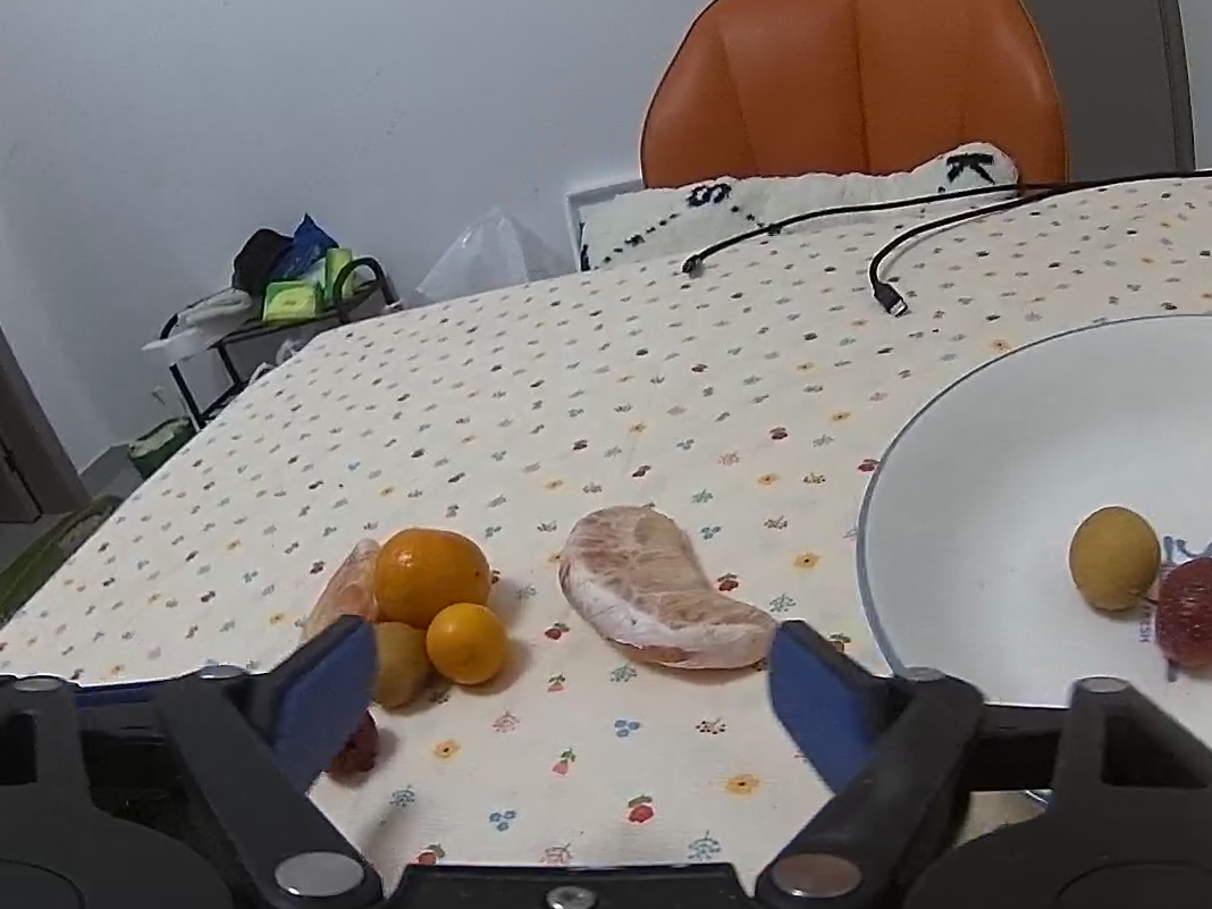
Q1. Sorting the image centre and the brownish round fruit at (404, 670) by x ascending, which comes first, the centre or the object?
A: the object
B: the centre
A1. A

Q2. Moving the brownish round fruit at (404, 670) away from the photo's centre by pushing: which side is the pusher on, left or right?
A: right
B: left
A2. A

